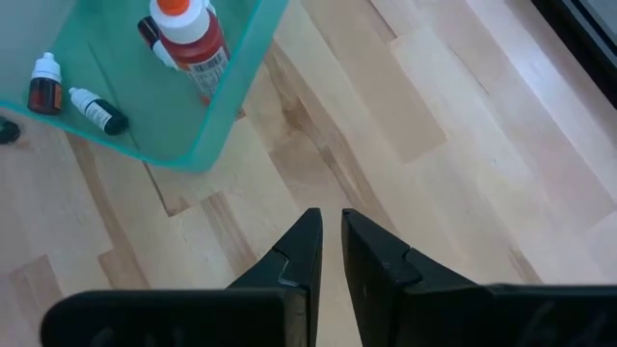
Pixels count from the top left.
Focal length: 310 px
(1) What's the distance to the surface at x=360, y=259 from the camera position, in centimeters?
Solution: 8.8cm
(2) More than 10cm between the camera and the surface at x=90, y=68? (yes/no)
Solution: yes
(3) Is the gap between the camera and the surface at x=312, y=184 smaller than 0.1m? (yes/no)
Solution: no
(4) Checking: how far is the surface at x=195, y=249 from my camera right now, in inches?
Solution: 9.0in
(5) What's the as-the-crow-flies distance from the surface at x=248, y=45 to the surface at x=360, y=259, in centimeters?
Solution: 18.1cm
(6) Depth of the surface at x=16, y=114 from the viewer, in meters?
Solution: 0.247m
